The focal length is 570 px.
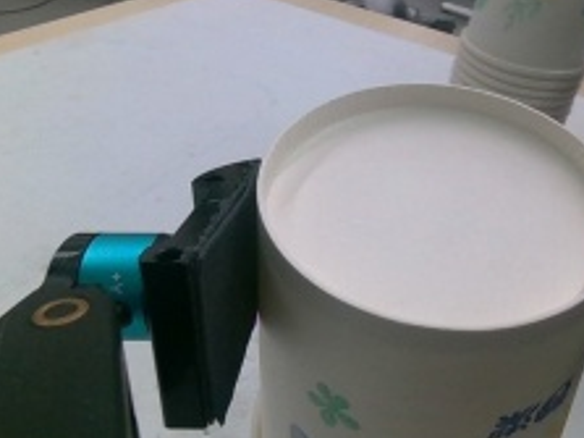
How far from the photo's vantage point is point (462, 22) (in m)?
2.579

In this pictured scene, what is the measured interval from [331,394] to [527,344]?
28mm

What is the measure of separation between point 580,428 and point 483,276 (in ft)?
0.644

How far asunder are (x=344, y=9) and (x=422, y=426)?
0.684 meters

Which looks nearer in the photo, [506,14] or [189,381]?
[189,381]

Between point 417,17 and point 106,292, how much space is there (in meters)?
2.131

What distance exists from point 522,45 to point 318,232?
23.6 cm

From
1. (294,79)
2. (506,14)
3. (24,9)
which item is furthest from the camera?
(24,9)

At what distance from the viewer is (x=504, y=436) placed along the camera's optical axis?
77 mm

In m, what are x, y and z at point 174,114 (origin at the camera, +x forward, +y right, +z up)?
(0.408, -0.080, 0.074)

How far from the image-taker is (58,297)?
0.075 metres

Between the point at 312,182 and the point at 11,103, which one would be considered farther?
the point at 11,103

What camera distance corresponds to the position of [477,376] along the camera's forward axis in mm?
69

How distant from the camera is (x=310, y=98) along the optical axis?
44.6cm

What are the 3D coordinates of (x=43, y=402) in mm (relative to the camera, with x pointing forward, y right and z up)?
(58, -23, -17)

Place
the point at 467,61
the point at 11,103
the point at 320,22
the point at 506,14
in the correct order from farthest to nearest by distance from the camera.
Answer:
the point at 320,22 > the point at 11,103 > the point at 467,61 > the point at 506,14

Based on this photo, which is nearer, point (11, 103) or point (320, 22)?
point (11, 103)

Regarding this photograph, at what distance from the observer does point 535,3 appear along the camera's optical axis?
25.7 cm

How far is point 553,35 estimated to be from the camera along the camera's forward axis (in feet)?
0.859

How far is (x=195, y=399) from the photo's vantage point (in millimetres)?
81

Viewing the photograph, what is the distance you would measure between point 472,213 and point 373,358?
0.025 meters

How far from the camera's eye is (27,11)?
6.950 ft

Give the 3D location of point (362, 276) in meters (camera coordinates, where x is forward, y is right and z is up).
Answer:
(0.074, 0.010, -0.008)
